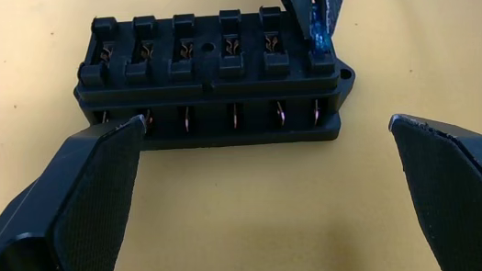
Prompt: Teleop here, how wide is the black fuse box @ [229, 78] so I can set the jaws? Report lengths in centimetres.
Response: 4.9 cm or so.

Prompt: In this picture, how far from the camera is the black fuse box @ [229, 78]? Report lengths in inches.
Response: Close to 4.8 in.

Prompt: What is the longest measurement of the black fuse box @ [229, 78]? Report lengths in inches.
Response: Around 4.1 in, longest side.

